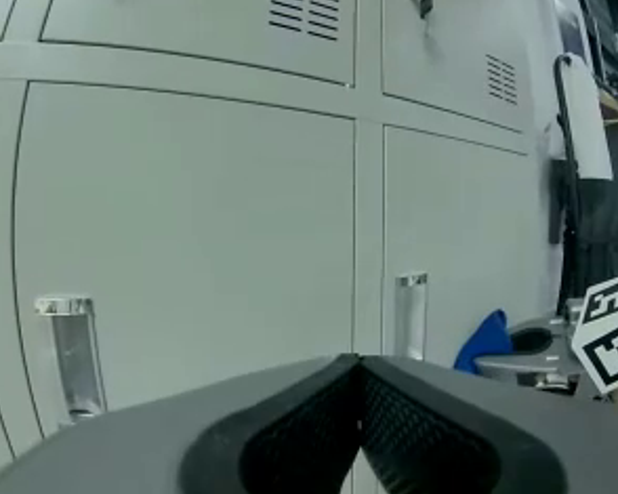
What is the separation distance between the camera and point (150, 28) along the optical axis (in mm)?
195

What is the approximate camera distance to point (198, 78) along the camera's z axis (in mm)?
214

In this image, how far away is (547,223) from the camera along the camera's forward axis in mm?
1069

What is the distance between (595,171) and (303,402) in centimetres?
115.6

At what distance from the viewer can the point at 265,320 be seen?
0.251 meters

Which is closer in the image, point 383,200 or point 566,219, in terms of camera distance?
point 383,200

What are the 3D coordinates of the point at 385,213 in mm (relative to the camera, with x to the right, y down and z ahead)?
(71, -31, 286)

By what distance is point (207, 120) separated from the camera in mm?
220

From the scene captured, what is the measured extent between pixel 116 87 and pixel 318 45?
0.549ft

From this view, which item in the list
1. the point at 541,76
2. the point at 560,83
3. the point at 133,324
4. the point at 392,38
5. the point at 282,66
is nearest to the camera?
the point at 133,324

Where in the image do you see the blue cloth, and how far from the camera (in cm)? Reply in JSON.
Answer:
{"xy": [480, 347], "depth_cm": 32.8}

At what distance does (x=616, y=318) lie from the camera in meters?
0.195

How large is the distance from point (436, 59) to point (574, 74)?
92.2cm

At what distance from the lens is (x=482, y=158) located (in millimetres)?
335

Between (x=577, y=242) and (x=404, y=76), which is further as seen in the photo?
(x=577, y=242)

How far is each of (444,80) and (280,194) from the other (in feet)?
0.764

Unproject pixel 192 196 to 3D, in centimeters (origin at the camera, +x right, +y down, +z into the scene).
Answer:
(-8.4, -3.5, 22.2)

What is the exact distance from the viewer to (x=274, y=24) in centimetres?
22.9
